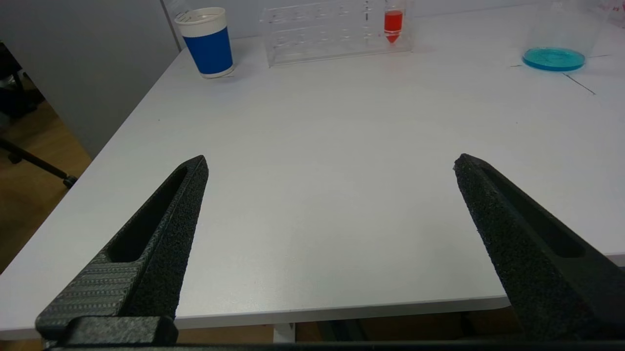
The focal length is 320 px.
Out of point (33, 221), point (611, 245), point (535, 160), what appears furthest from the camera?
point (33, 221)

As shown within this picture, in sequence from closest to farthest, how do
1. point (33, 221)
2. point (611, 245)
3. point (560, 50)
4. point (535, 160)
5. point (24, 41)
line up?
1. point (611, 245)
2. point (535, 160)
3. point (560, 50)
4. point (24, 41)
5. point (33, 221)

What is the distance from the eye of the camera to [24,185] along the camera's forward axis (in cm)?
175.8

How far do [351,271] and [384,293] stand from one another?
27mm

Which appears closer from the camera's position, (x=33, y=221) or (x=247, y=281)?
(x=247, y=281)

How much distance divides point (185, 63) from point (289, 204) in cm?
45.8

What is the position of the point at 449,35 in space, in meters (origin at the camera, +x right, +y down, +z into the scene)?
(0.247, -0.243, 0.550)

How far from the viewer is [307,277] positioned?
0.764 feet

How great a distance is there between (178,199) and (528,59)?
1.664ft

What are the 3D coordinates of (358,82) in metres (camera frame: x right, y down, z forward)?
(0.071, -0.131, 0.454)

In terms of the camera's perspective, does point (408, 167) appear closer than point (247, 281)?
No

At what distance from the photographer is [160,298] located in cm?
8.0

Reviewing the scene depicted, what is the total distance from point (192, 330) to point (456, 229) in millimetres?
232

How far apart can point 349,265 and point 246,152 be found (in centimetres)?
18.4

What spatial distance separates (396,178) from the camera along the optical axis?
299 millimetres

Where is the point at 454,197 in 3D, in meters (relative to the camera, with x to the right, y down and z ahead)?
(0.126, 0.021, 0.273)

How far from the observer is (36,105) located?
251.8 cm

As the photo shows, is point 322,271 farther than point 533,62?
No

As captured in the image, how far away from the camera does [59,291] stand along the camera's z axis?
0.814 ft

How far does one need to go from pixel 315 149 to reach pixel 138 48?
642mm

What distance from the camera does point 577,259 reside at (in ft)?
0.236

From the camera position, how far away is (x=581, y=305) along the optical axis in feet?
0.206

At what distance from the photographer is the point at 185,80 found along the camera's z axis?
538 mm
